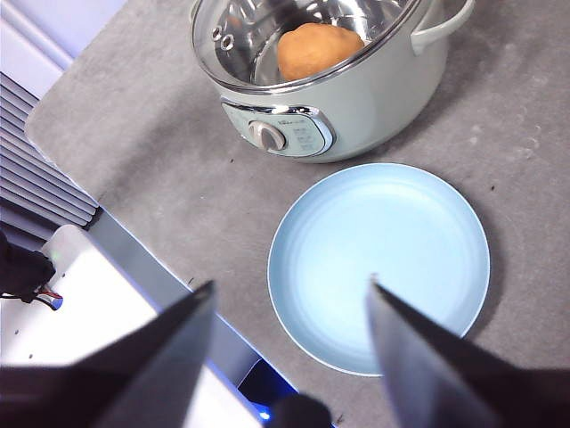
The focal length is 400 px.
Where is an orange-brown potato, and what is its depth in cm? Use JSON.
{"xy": [312, 48], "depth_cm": 39.0}
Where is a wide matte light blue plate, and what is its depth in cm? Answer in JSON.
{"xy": [390, 220], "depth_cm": 39.3}
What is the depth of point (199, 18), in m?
0.43
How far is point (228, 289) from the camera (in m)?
0.44
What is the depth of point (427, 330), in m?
0.10
